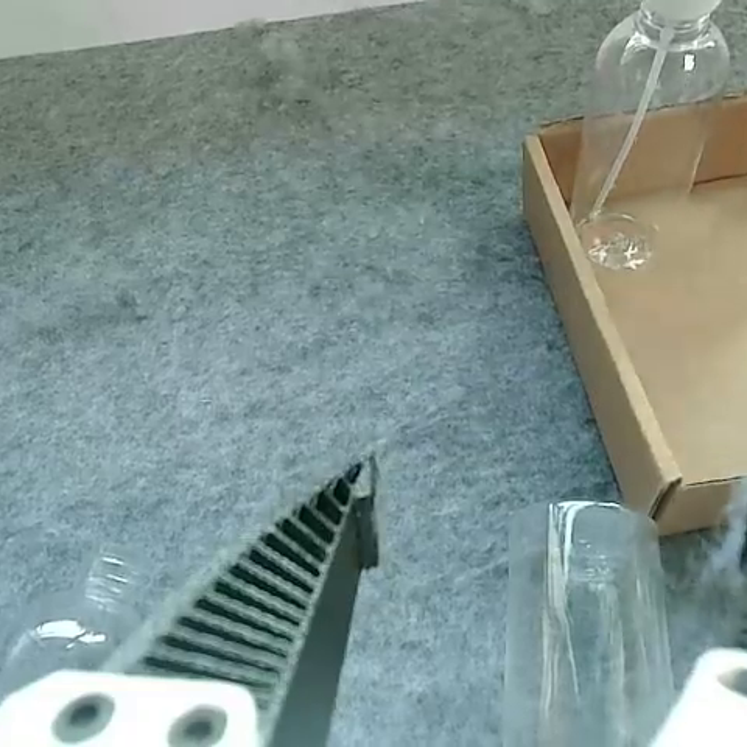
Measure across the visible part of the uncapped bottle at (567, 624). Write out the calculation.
Actual size ≈ 4.6 cm
Opposite edges: (506, 624), (666, 624)
Size in pixels = 666 - 506 = 160 px
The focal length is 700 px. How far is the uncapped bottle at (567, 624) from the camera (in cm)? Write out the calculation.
Depth = focal length · actual size / size in pixels = 700 · 4.6 / 160 = 20.1 cm
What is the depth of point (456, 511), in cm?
22.9
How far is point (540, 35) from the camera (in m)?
0.371
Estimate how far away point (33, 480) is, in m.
0.245
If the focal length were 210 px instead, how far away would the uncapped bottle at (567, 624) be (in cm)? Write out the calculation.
Depth = focal length · actual size / size in pixels = 210 · 4.6 / 160 = 6.0 cm
